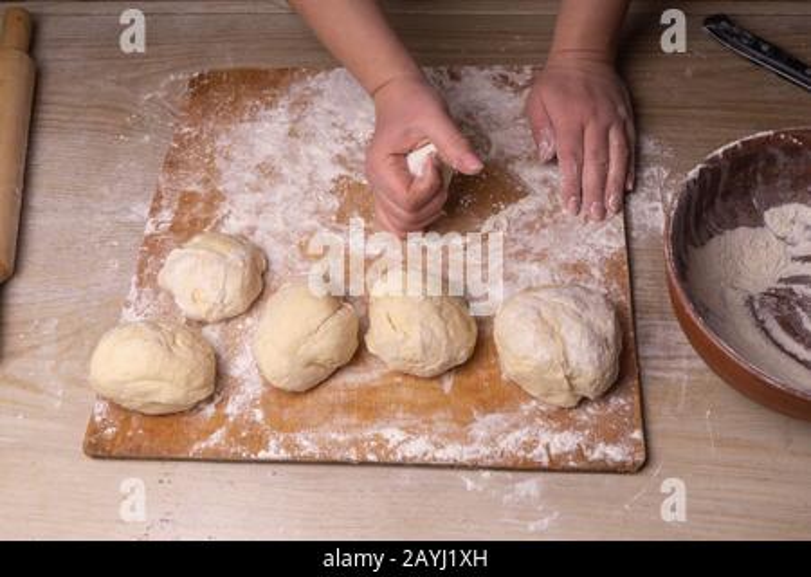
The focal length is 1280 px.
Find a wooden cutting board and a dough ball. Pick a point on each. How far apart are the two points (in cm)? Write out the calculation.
Wooden cutting board: pixel (318, 186), depth ≈ 124.1 cm
Dough ball: pixel (154, 366), depth ≈ 110.3 cm
Offset across the image ≈ 21.2 cm
Depth offset = 124.1 - 110.3 = 13.8 cm
Distance = sqrt(offset across the image^2 + depth offset^2) = sqrt(21.2^2 + 13.8^2) = 25.3 cm
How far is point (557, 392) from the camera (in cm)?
109.6
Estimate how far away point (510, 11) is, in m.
1.38
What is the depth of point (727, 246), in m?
1.15
